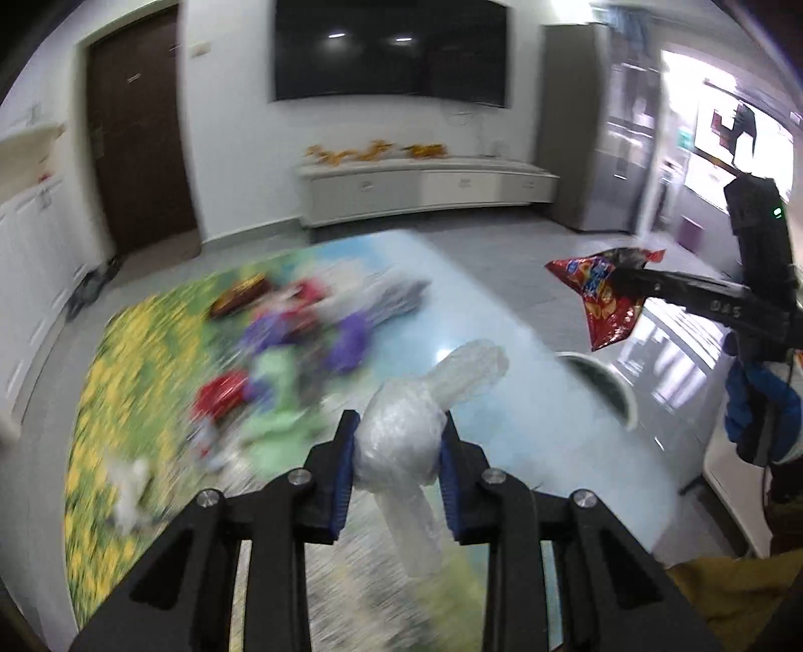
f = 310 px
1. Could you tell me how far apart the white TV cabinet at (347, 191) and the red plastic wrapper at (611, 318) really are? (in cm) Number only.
152.5
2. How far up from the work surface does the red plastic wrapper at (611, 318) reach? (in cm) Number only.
15.8
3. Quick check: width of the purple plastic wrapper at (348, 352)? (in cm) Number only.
3.2
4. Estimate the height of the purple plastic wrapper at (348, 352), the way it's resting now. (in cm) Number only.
3.1
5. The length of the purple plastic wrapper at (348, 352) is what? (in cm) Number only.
6.5
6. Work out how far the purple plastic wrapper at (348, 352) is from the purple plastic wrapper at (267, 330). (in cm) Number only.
8.1
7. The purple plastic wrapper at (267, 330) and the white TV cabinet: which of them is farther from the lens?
white TV cabinet
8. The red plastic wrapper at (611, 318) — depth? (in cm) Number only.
18.2
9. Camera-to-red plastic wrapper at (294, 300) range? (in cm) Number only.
33.5
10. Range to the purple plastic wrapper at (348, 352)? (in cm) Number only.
28.9
